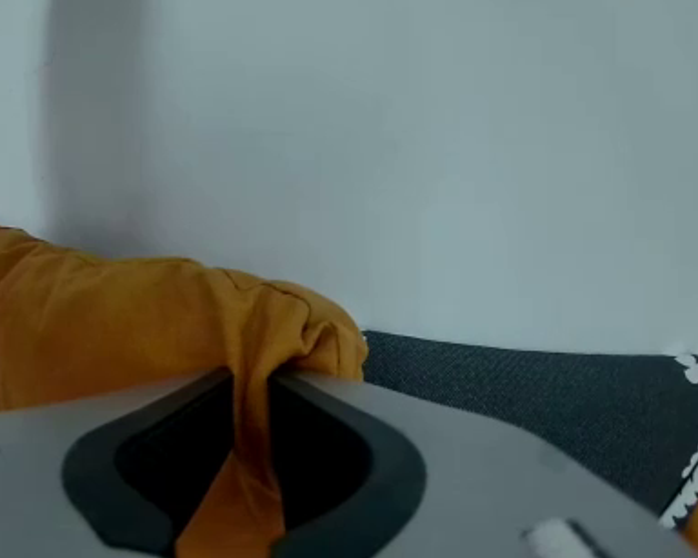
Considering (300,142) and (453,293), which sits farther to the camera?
(453,293)

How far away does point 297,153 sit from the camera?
7.50 inches

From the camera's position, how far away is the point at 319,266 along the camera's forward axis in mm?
235

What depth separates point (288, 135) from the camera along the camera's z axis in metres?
0.184

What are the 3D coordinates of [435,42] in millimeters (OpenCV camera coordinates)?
(67, -146, 146)

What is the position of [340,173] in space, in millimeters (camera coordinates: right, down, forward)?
(-3, -76, 196)

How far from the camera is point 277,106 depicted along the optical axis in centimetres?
17.4

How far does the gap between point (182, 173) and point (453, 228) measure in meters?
0.233

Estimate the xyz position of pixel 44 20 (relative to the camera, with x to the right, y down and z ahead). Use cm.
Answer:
(-35.8, -33.1, 10.8)

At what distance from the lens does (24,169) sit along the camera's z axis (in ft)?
0.737

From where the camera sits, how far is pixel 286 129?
182 mm

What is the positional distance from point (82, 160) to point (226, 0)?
0.259 meters

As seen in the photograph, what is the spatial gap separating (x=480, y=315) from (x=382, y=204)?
0.125 meters

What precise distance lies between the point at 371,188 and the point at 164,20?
232mm

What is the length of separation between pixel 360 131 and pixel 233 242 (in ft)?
0.479

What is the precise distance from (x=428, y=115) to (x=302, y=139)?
0.293 ft

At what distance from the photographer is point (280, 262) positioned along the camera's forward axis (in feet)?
0.781

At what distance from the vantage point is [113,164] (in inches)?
8.15

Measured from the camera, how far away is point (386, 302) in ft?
0.797

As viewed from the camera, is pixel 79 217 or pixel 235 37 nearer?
pixel 235 37

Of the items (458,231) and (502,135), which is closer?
(502,135)
